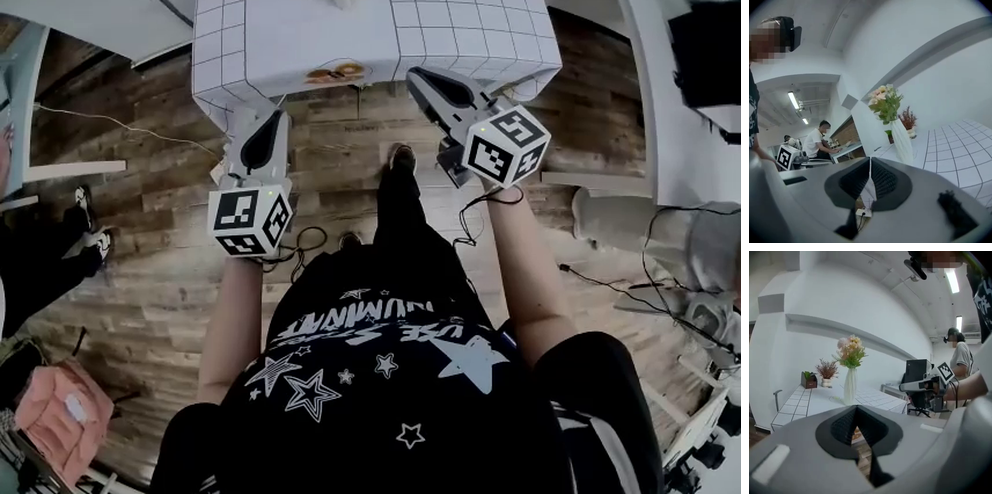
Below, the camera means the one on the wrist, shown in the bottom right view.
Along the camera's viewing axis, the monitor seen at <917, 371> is 106.3 centimeters out.
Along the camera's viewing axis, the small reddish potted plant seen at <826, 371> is 57.1 centimeters out.
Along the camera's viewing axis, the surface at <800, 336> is 53.6 centimeters out.
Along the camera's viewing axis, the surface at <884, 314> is 109.4 centimeters out.
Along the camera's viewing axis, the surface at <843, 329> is 81.2 centimeters out.
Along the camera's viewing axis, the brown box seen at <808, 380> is 44.1 centimeters out.
